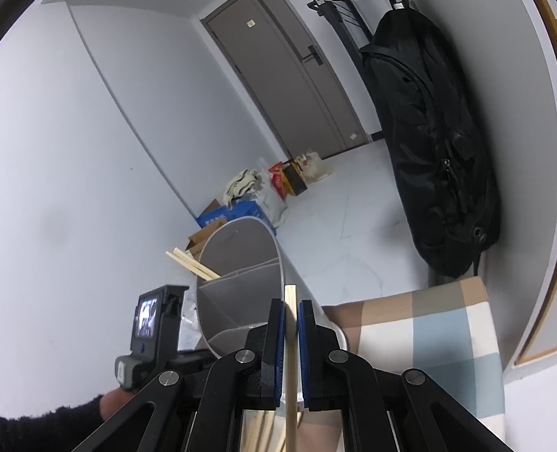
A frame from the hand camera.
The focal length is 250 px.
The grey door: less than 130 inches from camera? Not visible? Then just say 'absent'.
Yes
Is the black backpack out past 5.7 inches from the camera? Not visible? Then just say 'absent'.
Yes
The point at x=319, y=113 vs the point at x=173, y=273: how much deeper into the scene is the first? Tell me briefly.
My estimate is 39.8 inches.
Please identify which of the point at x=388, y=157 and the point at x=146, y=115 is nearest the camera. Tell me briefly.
That would be the point at x=146, y=115.
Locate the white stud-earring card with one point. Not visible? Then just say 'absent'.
absent
